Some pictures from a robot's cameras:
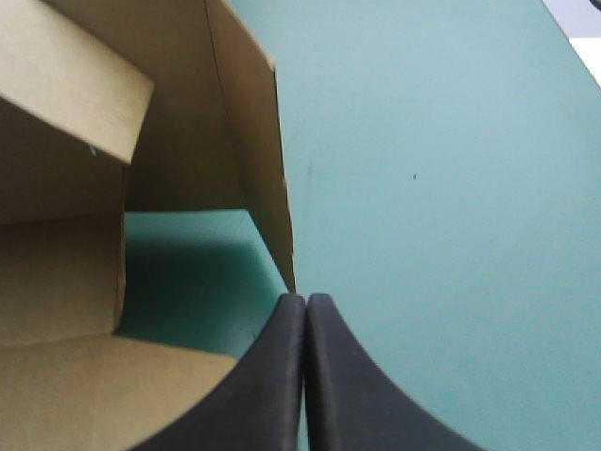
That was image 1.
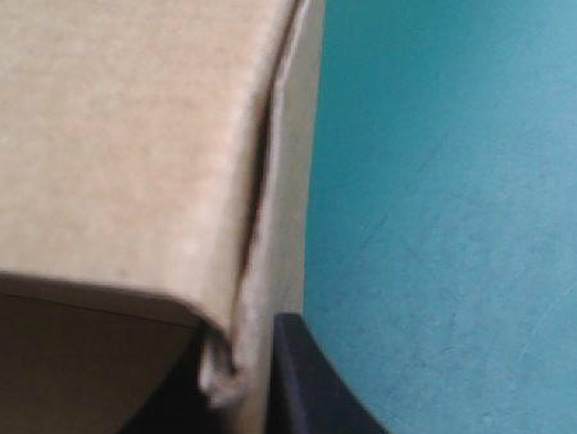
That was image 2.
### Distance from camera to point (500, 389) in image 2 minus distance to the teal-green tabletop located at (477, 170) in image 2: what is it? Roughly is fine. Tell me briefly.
Roughly -47 millimetres.

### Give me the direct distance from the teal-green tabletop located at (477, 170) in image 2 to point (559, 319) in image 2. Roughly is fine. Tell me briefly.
Best guess: 72 millimetres.

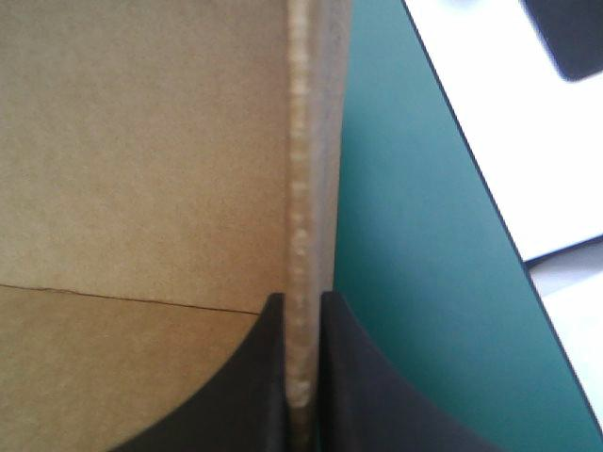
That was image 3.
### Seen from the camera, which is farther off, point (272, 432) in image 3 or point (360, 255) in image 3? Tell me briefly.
I think point (360, 255) in image 3.

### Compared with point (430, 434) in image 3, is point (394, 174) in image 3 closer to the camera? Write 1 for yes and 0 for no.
0

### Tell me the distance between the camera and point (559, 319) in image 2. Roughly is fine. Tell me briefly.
251 millimetres from the camera.

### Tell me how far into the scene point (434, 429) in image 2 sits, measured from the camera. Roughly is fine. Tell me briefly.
Its depth is about 237 millimetres.

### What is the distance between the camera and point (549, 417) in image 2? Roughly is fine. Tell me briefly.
I'd estimate 235 millimetres.

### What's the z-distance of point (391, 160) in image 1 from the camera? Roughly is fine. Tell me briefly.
It's about 445 millimetres away.

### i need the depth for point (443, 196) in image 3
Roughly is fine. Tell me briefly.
Somewhere near 284 millimetres.

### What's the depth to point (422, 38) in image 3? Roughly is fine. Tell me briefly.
Depth: 304 millimetres.

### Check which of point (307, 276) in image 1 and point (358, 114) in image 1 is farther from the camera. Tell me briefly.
point (358, 114) in image 1

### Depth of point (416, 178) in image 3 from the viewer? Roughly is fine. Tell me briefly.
288 millimetres from the camera.

